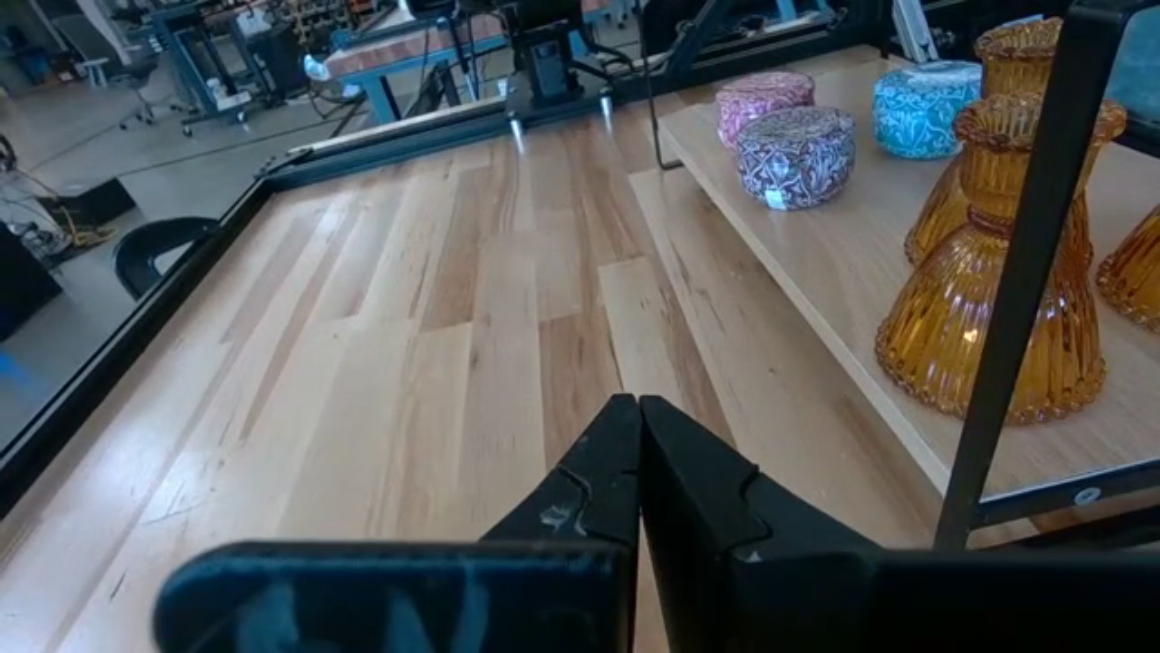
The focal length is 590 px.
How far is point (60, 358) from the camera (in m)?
2.619
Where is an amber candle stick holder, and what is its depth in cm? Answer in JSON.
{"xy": [932, 332], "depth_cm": 20.2}
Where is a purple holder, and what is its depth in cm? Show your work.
Location: (794, 144)
Opposite edges: (738, 158), (852, 158)
Size in pixels = 852 - 738 = 114 px
True size ≈ 6.0 cm
Depth = focal length * true size / size in pixels = 590 * 6.0 / 114 = 31.1 cm
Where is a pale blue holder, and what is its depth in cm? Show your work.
Location: (925, 93)
Opposite edges: (928, 62), (928, 158)
Size in pixels = 158 - 62 = 96 px
True size ≈ 5.7 cm
Depth = focal length * true size / size in pixels = 590 * 5.7 / 96 = 35.0 cm
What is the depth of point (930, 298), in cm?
20.6
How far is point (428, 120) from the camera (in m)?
0.760
